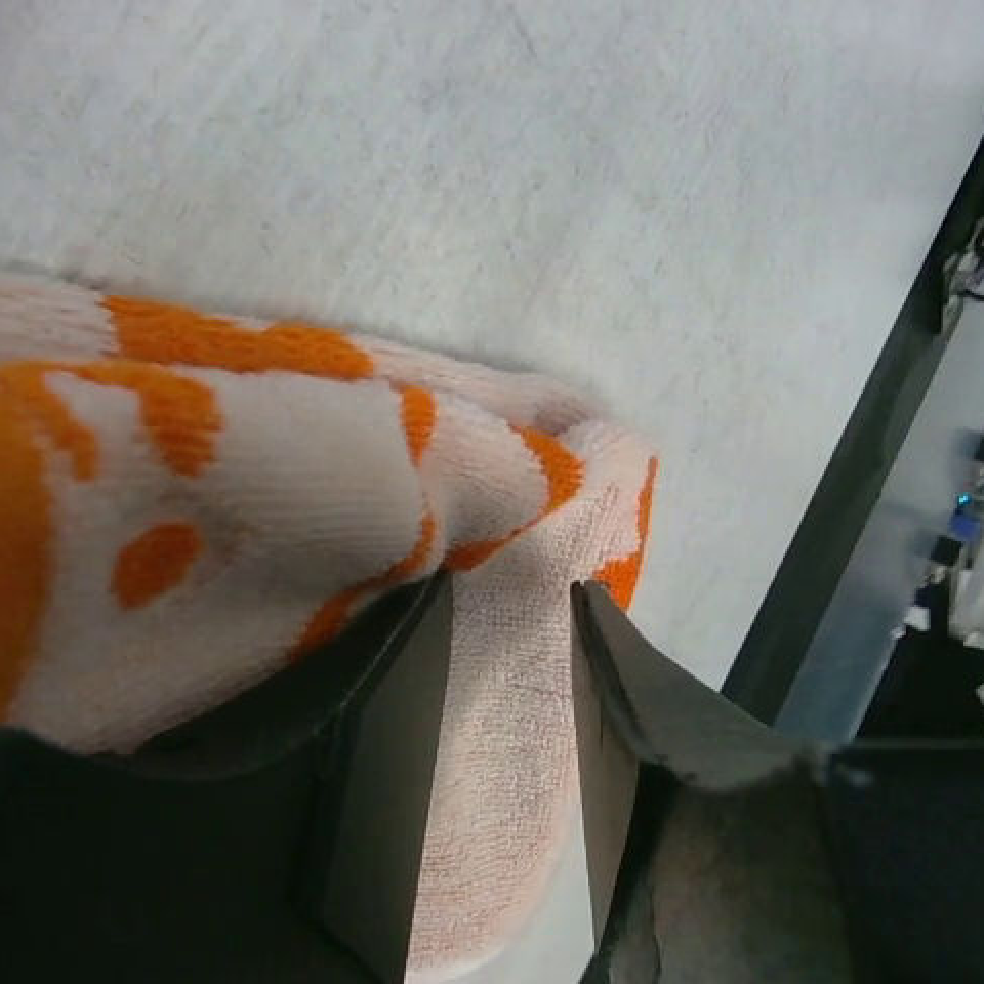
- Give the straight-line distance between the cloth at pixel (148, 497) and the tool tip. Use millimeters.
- Roughly 75 mm.
